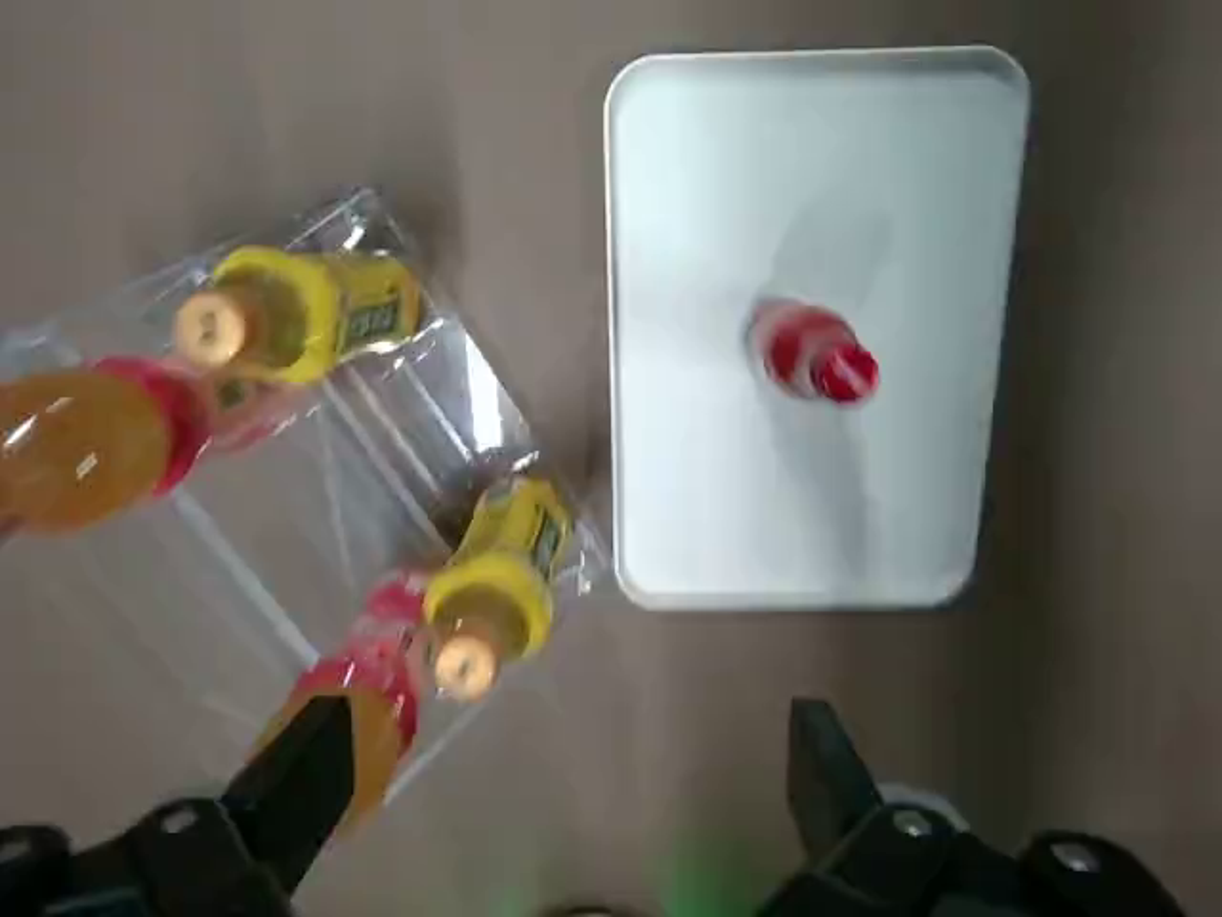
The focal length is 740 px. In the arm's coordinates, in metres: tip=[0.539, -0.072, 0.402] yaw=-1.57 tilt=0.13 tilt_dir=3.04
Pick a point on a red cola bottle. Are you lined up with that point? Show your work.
Red cola bottle: pixel (816, 358)
Spot straight below the gripper: (618, 402)
Gap right in the picture ≈ 0.101 m
Gap up in the picture ≈ 0.048 m
Picture right, in the arm's axes = (cos(yaw), sin(yaw)) = (cos(-1.57), sin(-1.57)) = (0.001, -1.000)
Picture up, in the arm's axes = (-sin(yaw), cos(yaw)) = (1.000, 0.001)
Move = gap right * picture right + gap up * picture up = 0.101 * (0.001, -1.000) + 0.048 * (1.000, 0.001) = (0.048, -0.101) m
Goal = tip + move = (0.539, -0.072) + (0.048, -0.101) = (0.587, -0.173) m
Distance to move = sqrt(0.048^2 + (-0.101)^2) = 0.112 m
Lined up (within 0.02 m)? 0.112 >= 0.02, so no
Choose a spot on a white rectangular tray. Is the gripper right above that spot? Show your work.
White rectangular tray: pixel (804, 528)
Spot straight below the gripper: (618, 402)
Gap right in the picture ≈ 0.140 m
Gap up in the picture ≈ -0.097 m
Picture right, in the arm's axes = (cos(yaw), sin(yaw)) = (cos(-1.57), sin(-1.57)) = (0.001, -1.000)
Picture up, in the arm's axes = (-sin(yaw), cos(yaw)) = (1.000, 0.001)
Move = gap right * picture right + gap up * picture up = 0.140 * (0.001, -1.000) + (-0.097) * (1.000, 0.001) = (-0.097, -0.140) m
Goal = tip + move = (0.539, -0.072) + (-0.097, -0.140) = (0.442, -0.212) m
Distance to move = sqrt((-0.097)^2 + (-0.140)^2) = 0.170 m
Lined up (within 0.02 m)? 0.170 >= 0.02, so no
